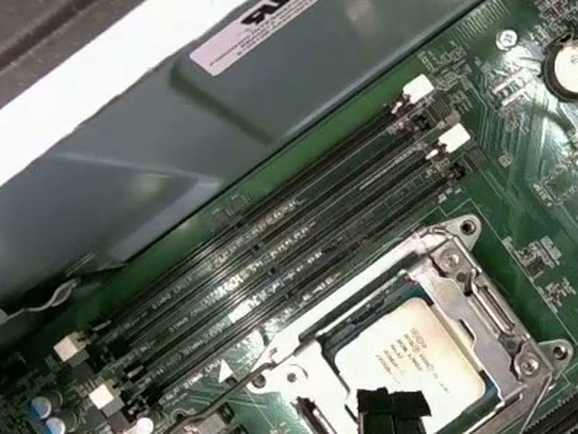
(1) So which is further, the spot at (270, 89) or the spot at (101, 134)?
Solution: the spot at (270, 89)
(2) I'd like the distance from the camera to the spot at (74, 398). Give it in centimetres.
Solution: roughly 22.4 cm
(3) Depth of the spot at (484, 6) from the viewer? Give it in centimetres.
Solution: roughly 20.0 cm
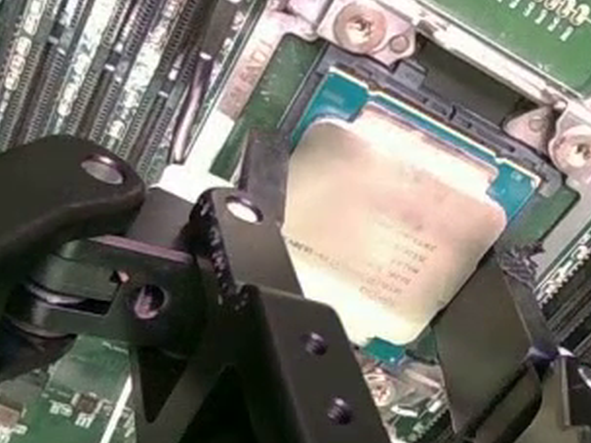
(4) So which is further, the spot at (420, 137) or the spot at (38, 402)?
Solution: the spot at (38, 402)
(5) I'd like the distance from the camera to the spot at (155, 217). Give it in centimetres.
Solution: roughly 11.2 cm
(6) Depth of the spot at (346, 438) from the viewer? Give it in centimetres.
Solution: roughly 7.4 cm
